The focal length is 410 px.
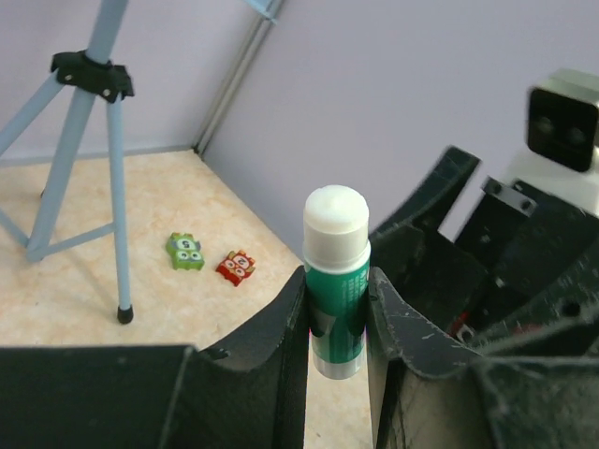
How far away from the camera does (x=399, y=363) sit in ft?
0.240

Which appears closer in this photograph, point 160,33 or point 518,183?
point 518,183

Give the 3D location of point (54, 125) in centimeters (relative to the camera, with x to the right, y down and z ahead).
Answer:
(-40.5, -16.4, 71.1)

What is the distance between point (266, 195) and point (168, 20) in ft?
1.344

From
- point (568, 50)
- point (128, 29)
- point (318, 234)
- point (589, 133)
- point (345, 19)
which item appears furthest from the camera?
point (345, 19)

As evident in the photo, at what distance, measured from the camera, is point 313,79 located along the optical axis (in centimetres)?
85.0

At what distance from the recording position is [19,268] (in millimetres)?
555

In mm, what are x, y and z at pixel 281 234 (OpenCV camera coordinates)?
(-39, 22, 931)

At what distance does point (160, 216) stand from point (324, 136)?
1.200ft

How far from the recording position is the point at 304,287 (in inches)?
4.92

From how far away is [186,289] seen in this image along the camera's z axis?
0.670 metres

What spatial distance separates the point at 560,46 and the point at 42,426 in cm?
78.6

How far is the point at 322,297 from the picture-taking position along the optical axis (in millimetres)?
118

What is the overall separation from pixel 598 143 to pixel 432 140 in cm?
58.9

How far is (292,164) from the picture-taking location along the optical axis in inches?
36.24

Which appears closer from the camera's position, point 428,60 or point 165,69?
point 428,60

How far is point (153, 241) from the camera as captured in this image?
0.709m

